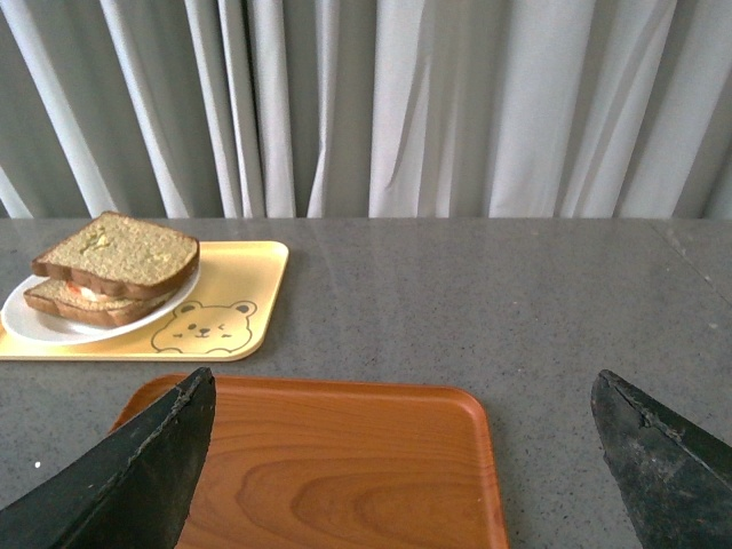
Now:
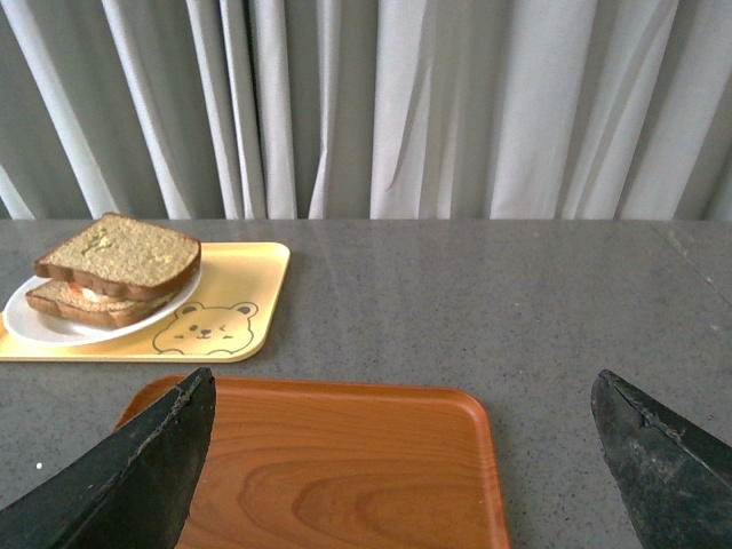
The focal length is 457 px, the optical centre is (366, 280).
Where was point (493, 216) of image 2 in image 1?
[492, 215]
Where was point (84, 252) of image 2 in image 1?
[82, 251]
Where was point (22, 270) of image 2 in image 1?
[20, 269]
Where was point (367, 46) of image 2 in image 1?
[366, 44]
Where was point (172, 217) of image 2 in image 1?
[170, 216]
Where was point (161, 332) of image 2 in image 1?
[160, 331]
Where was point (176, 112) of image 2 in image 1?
[175, 111]
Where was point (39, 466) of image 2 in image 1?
[37, 465]
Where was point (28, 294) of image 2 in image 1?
[26, 293]
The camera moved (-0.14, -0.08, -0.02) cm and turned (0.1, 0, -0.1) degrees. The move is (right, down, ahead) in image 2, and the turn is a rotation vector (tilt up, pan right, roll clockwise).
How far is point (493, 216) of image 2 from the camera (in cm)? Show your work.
In image 1: (492, 215)
Lens distortion: small
With the camera's turn undone = (492, 215) rotated by (-0.1, 0, 0.1) degrees = (492, 216)
Disparity in x = 492 - 493 = -1 px, too small to triangulate
Estimated depth: about 68.9 cm
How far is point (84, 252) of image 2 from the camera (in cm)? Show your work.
In image 1: (82, 251)
Lens distortion: small
With the camera's turn undone = (82, 251) rotated by (-0.1, 0, 0.1) degrees = (82, 251)
Disparity in x = 82 - 84 = -2 px, too small to triangulate
Estimated depth: about 48.3 cm
